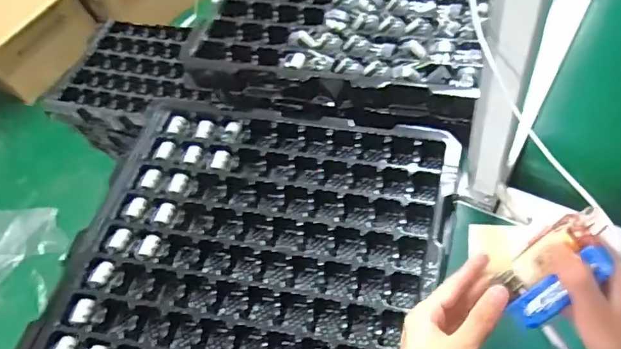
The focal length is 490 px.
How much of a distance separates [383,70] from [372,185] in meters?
0.125

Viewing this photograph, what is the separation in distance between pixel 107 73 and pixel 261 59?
1.256 feet

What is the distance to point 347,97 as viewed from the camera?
542 millimetres

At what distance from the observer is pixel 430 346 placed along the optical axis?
12.63 inches

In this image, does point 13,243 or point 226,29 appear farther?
point 13,243

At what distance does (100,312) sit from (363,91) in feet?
1.114

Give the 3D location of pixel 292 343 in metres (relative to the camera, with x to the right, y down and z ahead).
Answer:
(-0.014, 0.156, 0.447)

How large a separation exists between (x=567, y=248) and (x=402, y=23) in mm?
358

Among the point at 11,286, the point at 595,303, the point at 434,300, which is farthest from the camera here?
the point at 11,286

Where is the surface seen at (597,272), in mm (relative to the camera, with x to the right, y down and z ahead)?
(192, 65, 296)

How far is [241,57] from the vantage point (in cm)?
61.2

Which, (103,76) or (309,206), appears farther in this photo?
(103,76)

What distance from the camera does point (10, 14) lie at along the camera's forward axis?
5.393ft

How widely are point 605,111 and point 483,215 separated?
27.2 centimetres

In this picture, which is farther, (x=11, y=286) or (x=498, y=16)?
(x=11, y=286)

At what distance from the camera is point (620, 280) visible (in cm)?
30.2

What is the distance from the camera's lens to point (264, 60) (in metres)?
0.595

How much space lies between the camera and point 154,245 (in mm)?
518

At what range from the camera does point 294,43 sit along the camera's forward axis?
593mm

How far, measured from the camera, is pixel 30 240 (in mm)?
1575

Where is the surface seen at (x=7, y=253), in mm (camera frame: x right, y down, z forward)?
(-839, 237, 1552)

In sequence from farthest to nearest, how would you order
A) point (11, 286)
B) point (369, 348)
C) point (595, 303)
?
1. point (11, 286)
2. point (369, 348)
3. point (595, 303)

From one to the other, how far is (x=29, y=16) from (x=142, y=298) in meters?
1.397
